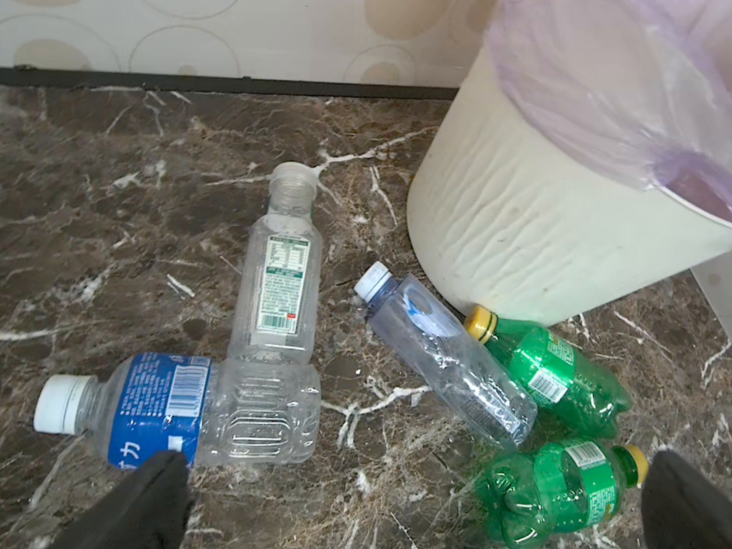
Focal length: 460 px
- How far from the camera would you say the pale lilac bag at (690, 70) is?
- Approx. 21.2cm.
- What two moves in the plane at right angles to the fingers would put the TCP in line with the pale lilac bag at (690, 70)?
- 13.1cm right / 4.9cm up.
- The white-capped bottle at (285, 244) — left of the gripper or not?
- Yep.
- Given the gripper's current pointing direction, how far ahead of the fingertips is the white-capped bottle at (285, 244)?
- Approx. 24.6cm.
